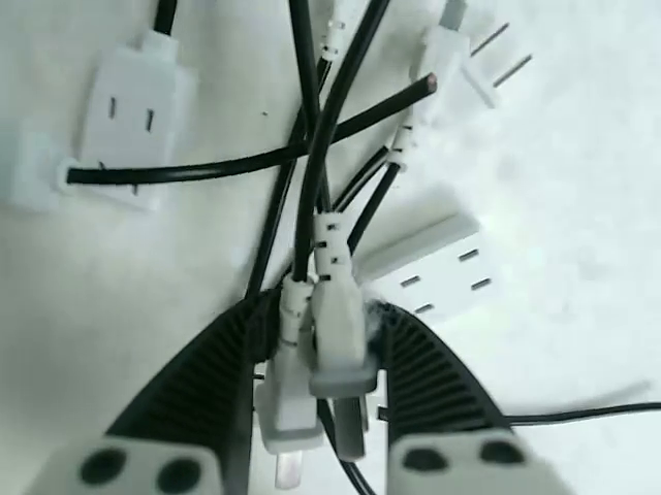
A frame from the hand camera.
The table at (578, 205) is at a depth of 17.6 centimeters.
The depth of the socket at (428, 262) is 17.3 centimeters.
The plugs at (336, 345) is at a depth of 11.6 centimeters.
In this image, the depth of pixel (113, 113) is roughly 15.8 centimeters.
The distance separating the plugs at (336, 345) and the table at (578, 205) is roughly 11.6 centimeters.
